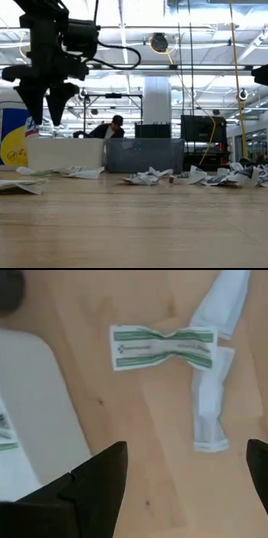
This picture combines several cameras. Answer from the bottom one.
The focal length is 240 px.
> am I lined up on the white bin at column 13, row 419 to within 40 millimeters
no
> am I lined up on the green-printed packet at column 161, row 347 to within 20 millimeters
no
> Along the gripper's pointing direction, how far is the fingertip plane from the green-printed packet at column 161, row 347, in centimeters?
9.7 centimeters
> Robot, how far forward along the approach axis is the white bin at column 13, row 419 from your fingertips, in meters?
0.031 meters
